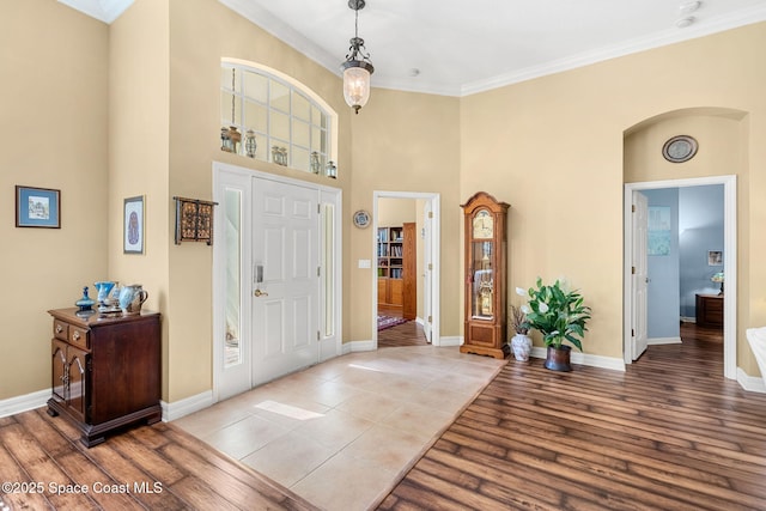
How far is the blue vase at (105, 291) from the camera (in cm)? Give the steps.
Opposite edges: (106, 280), (106, 305)
Physical size ≈ 19.6 cm
Size in the image = 305 - 280 = 25 px
Focal length ≈ 360 px
Distance = focal length * physical size / size in the image = 360 * 19.6 / 25 = 282.2 cm
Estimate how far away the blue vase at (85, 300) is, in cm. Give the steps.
Opposite edges: (85, 286), (85, 311)
Physical size ≈ 20.7 cm
Size in the image = 311 - 286 = 25 px
Distance = focal length * physical size / size in the image = 360 * 20.7 / 25 = 298.1 cm
